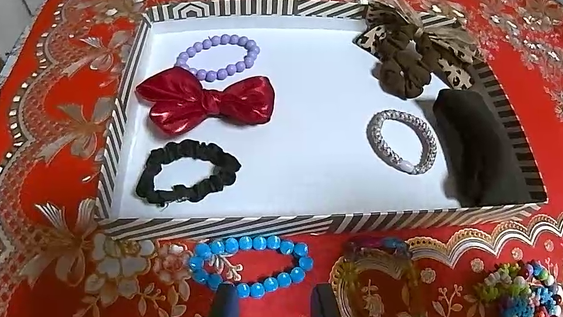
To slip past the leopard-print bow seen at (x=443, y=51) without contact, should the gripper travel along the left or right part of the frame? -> left
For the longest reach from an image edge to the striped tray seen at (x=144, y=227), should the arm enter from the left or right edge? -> right
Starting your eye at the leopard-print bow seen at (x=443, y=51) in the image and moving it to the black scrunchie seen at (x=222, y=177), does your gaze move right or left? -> left
